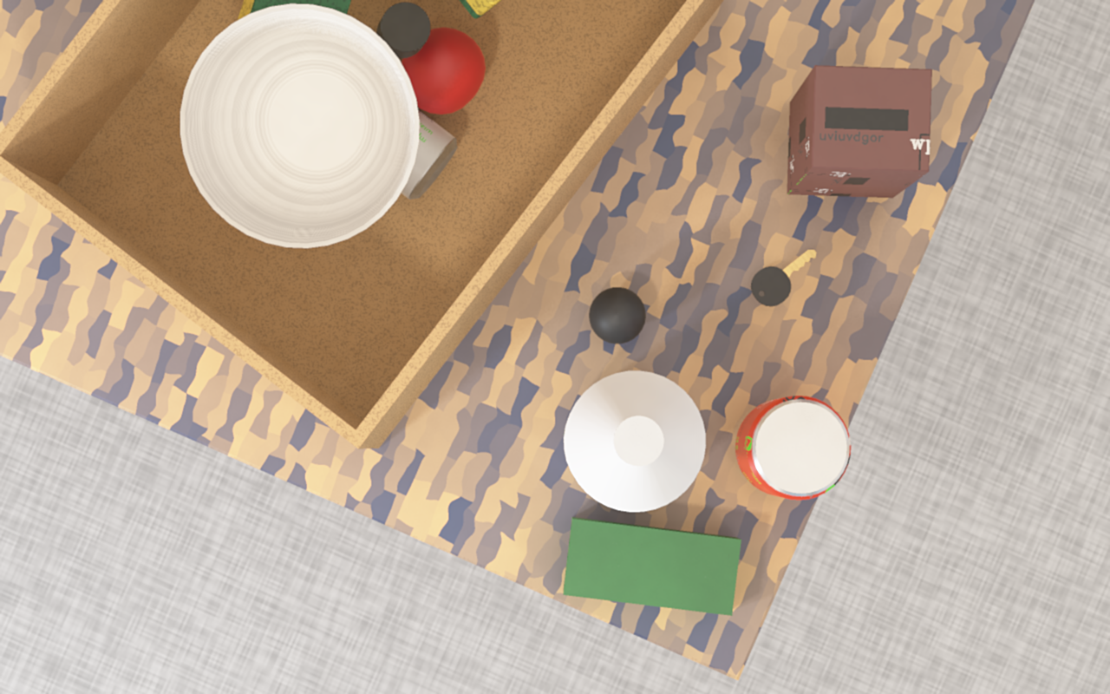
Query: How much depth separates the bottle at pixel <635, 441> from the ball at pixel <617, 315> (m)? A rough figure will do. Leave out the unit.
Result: 0.3
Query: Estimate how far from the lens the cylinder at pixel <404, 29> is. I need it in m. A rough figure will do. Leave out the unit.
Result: 2.0
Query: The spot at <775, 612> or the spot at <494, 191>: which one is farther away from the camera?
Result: spot at <775, 612>
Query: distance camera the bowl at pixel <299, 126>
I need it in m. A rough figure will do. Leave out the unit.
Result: 2.0
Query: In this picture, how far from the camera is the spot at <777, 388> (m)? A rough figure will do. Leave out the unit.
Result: 2.1
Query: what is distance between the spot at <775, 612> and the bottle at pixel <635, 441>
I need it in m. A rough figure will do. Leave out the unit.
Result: 1.0
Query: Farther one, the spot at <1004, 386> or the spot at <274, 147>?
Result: spot at <1004, 386>
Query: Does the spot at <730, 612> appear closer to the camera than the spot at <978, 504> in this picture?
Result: yes
